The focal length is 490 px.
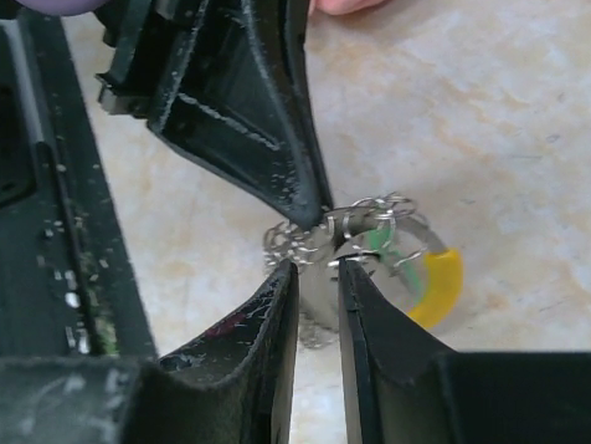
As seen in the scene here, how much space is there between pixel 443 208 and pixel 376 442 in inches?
11.14

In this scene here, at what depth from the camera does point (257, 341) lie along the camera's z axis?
0.280ft

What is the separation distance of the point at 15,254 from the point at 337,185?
0.788 ft

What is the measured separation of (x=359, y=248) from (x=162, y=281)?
186mm

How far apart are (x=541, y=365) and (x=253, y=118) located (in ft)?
0.604

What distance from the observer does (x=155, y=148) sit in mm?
391

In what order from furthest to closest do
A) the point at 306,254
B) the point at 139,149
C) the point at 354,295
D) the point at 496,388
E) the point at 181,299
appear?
the point at 139,149
the point at 181,299
the point at 306,254
the point at 354,295
the point at 496,388

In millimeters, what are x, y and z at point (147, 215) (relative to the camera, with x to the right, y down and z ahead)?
(-109, -5, 368)

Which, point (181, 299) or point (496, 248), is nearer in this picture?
point (496, 248)

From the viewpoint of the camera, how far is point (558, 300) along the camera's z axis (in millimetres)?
291

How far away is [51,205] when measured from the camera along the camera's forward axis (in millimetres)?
384

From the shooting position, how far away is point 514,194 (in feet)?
1.059

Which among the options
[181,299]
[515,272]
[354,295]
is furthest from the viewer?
[181,299]

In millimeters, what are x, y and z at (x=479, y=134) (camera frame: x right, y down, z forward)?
(135, -64, 345)

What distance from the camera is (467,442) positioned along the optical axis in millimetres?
34

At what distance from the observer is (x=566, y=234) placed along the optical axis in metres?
0.306

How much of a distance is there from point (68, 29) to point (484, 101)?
15.06 inches

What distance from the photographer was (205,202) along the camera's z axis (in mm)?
364

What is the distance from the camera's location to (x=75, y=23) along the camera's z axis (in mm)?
465

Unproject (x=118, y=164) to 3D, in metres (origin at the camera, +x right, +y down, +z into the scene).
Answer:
(-0.138, -0.045, 0.391)

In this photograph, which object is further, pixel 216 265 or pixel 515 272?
pixel 216 265

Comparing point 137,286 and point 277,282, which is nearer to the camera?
point 277,282

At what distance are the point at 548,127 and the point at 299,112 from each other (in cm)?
22.5
